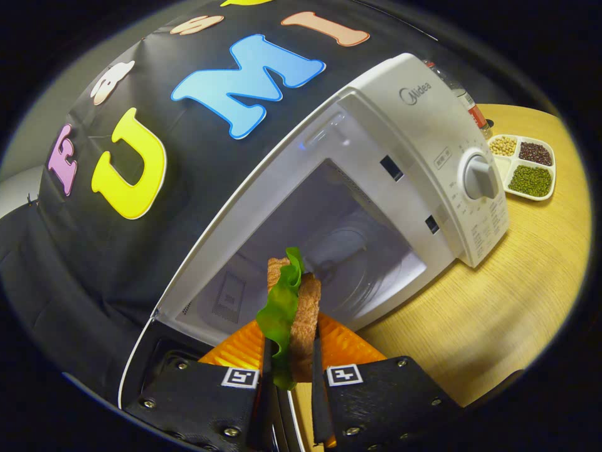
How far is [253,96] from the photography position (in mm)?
372

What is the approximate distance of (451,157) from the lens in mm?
107

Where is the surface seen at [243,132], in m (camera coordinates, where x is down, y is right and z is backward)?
(-0.243, -0.127, -0.401)

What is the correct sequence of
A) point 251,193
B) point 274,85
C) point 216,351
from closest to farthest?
point 216,351
point 251,193
point 274,85

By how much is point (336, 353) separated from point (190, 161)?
49.9 centimetres

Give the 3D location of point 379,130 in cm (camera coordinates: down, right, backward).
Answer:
(-6.9, 5.1, -10.8)

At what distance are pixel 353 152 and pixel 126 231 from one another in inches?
25.57

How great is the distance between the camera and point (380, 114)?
0.097 m

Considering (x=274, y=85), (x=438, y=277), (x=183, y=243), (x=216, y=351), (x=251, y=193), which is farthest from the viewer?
(x=183, y=243)

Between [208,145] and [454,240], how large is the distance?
49.8cm

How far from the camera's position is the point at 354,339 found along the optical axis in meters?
0.095

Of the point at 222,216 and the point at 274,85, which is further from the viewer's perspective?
the point at 274,85

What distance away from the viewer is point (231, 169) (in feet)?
1.399

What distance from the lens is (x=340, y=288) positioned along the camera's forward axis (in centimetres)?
26.4

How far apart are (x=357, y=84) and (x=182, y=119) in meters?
0.477

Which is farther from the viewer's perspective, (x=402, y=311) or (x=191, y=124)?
(x=191, y=124)

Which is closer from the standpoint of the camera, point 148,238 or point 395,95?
point 395,95

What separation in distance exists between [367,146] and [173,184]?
47.4 centimetres

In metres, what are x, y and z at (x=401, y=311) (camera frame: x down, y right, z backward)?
(0.121, 0.129, -0.211)

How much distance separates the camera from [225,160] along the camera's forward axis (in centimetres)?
41.8

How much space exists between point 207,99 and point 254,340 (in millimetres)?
540

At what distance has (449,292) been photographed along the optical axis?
0.175 metres

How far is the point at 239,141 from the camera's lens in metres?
0.408
